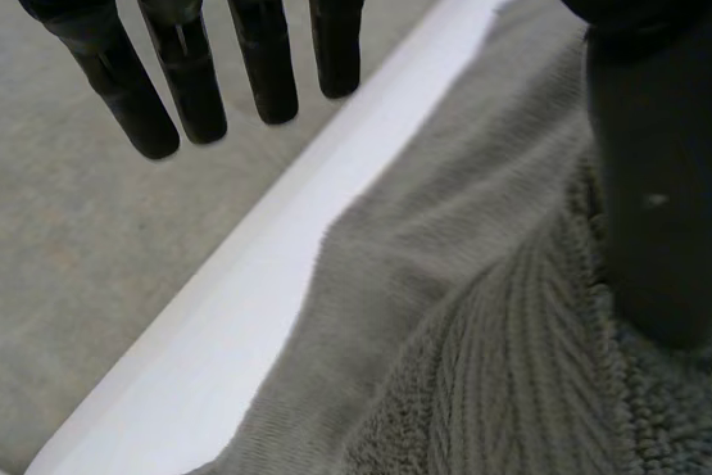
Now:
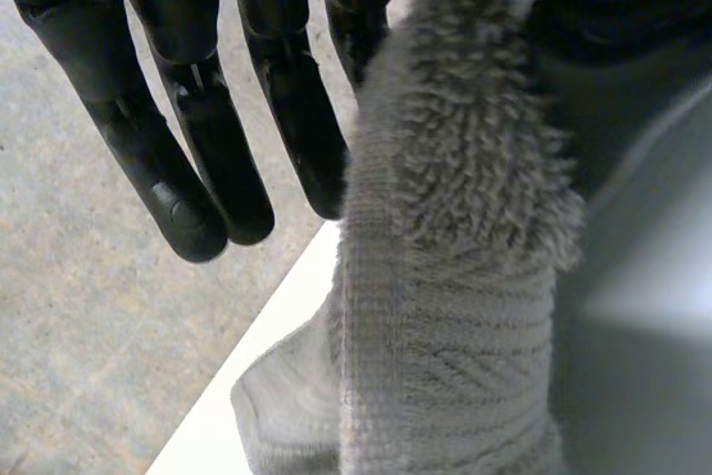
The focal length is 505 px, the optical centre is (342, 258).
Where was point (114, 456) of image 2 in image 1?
[32, 407]
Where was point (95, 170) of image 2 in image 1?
[33, 128]
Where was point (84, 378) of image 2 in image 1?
[6, 330]
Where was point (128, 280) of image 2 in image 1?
[60, 239]
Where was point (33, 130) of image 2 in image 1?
out of view
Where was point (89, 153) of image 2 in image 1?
[28, 111]
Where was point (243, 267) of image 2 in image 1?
[175, 238]
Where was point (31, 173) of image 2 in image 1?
out of view
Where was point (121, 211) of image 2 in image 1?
[57, 171]
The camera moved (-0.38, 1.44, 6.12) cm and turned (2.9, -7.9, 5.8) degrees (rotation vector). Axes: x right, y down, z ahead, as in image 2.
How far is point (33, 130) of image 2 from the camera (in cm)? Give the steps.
Match in image 1: out of view, so can't triangulate
Estimated depth: about 60.8 cm
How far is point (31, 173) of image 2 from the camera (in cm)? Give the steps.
Match in image 1: out of view, so can't triangulate
Estimated depth: about 60.8 cm
